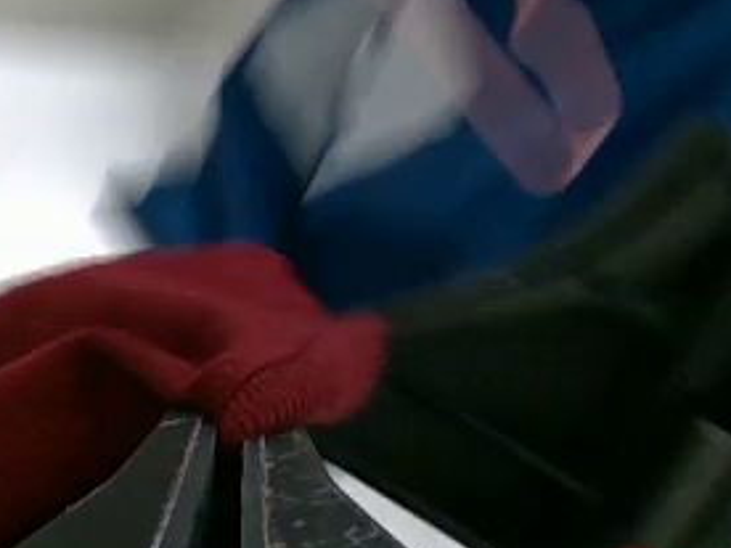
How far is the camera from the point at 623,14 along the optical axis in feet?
1.926

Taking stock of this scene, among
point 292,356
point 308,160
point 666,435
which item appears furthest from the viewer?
point 308,160

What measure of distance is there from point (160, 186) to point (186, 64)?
0.642 feet

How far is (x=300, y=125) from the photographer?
29.83 inches

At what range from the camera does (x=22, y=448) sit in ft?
0.489

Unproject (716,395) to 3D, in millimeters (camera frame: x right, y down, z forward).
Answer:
(68, 24, 207)

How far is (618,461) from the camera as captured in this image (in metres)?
0.216

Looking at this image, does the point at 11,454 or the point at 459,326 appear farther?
the point at 459,326

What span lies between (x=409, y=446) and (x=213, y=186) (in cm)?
51.6

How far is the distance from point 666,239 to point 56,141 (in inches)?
22.49

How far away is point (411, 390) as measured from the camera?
223mm

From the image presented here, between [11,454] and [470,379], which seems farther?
[470,379]

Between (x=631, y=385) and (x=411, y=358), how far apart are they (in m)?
0.045

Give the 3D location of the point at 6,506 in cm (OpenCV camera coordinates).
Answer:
(-5.3, 3.4, 14.7)

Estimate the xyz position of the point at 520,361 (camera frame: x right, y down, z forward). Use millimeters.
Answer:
(32, 18, 219)

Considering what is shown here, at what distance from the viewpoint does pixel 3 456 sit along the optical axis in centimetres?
14.9

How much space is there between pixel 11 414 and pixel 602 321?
120 millimetres

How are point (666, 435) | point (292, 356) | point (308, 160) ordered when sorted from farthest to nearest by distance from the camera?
point (308, 160) > point (666, 435) > point (292, 356)

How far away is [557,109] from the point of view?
0.605m

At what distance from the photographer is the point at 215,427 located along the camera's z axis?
0.127m

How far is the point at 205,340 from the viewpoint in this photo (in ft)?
0.488

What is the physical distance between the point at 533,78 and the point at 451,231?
10.4 centimetres
